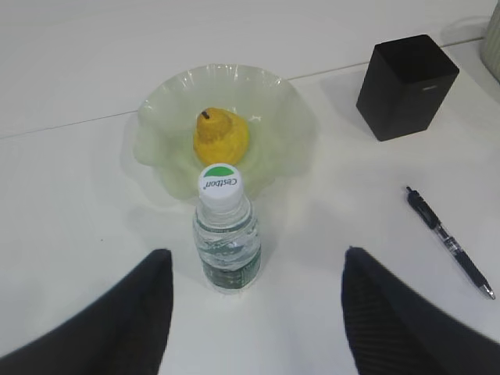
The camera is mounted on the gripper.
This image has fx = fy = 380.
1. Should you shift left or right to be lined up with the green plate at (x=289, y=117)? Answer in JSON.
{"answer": "right"}
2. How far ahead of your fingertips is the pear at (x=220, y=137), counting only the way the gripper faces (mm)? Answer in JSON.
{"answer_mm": 324}
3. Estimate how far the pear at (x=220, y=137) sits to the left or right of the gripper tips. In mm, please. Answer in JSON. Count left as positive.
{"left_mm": 39}
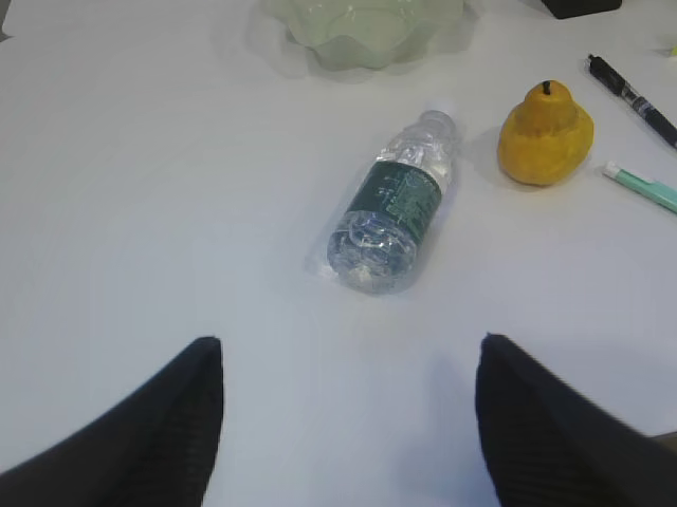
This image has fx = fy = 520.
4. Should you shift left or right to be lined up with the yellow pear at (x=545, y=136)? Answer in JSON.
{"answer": "right"}
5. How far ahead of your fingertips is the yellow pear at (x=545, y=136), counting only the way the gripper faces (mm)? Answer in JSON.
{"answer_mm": 287}
